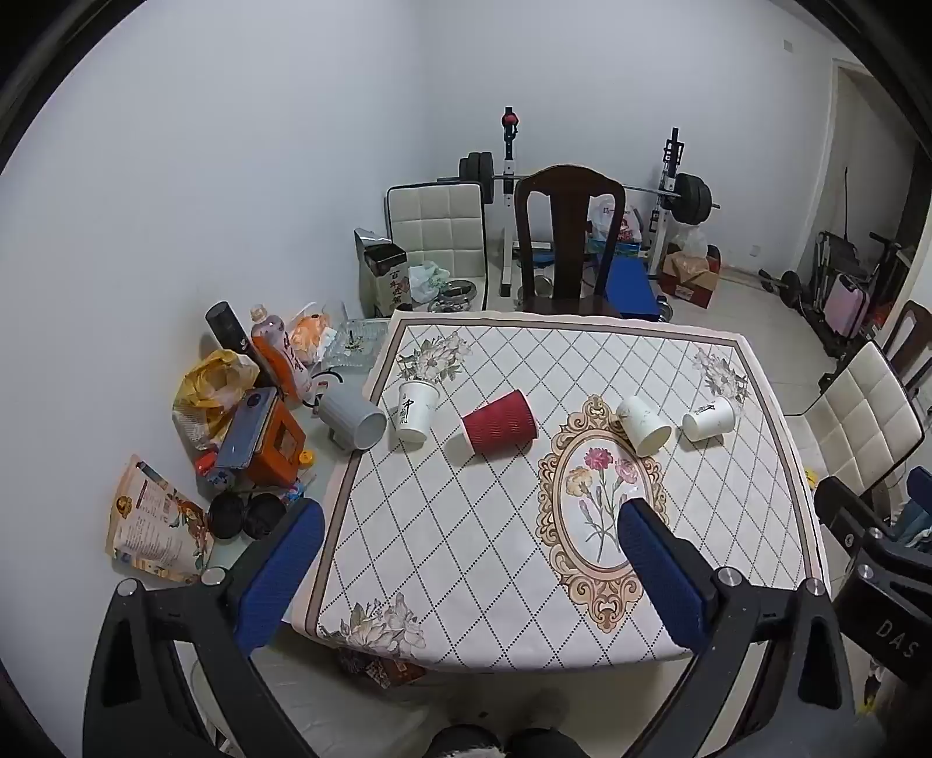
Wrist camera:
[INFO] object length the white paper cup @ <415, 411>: 10.4 centimetres
